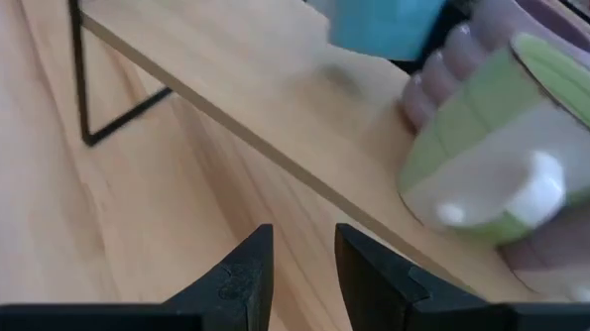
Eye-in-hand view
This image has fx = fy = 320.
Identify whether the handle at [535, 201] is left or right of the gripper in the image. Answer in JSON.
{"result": "right"}
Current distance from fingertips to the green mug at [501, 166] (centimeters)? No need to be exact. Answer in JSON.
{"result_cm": 11}
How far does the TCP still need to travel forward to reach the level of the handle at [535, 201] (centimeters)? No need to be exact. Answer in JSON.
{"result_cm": 2}
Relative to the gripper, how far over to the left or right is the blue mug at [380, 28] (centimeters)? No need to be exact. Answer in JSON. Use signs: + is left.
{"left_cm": -6}
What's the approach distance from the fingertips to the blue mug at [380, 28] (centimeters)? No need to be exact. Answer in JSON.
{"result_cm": 16}
